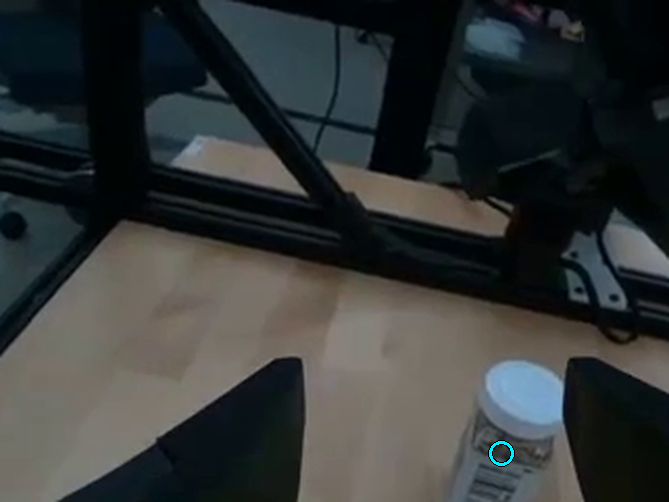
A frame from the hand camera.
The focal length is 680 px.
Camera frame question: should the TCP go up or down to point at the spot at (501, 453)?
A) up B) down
B
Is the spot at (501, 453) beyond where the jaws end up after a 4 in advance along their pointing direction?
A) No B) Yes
B
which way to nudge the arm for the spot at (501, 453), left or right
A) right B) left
A
